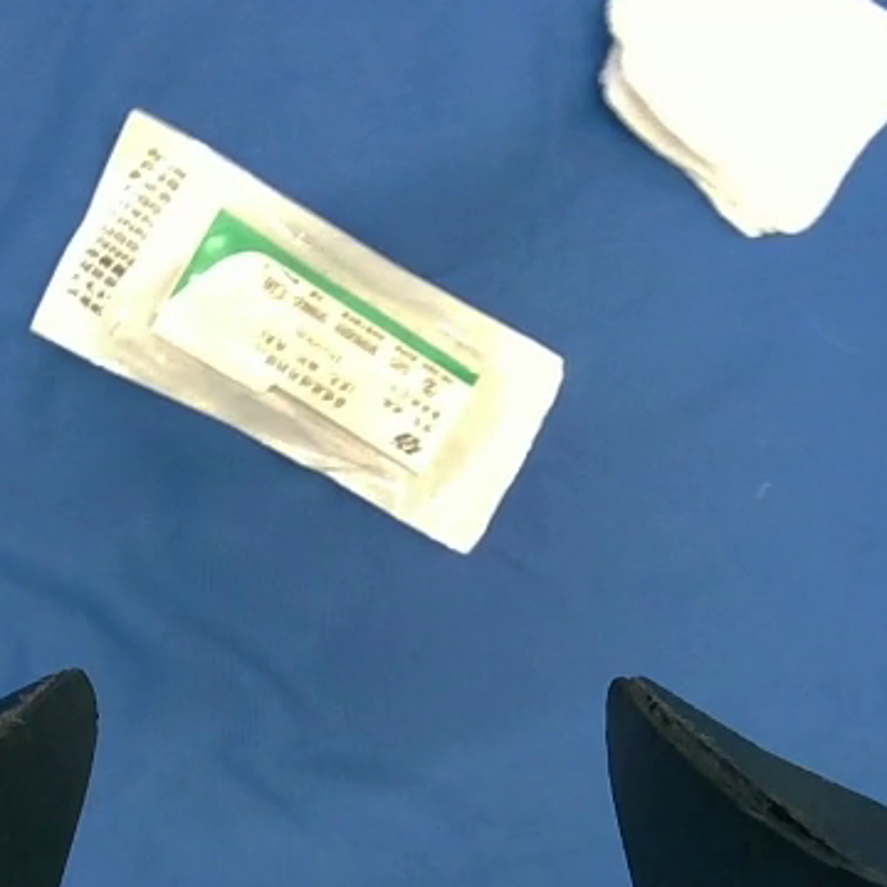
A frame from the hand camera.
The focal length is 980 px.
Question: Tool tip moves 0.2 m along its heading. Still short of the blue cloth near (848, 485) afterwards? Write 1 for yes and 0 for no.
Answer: 0

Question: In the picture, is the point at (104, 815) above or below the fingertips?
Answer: below

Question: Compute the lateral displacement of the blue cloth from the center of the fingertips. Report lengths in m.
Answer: 0.143 to the right

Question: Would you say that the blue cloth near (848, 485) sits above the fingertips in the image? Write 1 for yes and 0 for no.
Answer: 1

